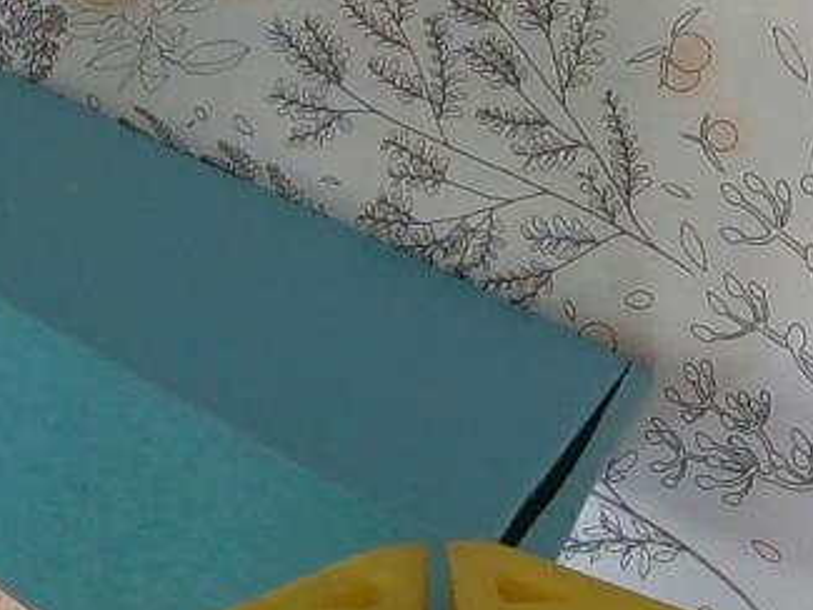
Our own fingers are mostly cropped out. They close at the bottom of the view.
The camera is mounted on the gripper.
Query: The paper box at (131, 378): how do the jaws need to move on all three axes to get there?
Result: 37 millimeters to the left, then 3 millimeters up, then 31 millimeters forward
